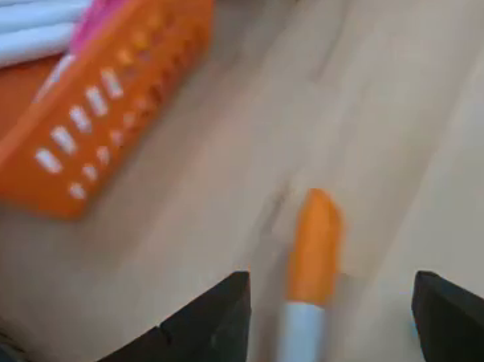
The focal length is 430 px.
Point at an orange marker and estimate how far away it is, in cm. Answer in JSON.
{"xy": [314, 255], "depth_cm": 13.4}
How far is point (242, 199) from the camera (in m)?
0.152
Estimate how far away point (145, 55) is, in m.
0.131
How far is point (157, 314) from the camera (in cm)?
13.9
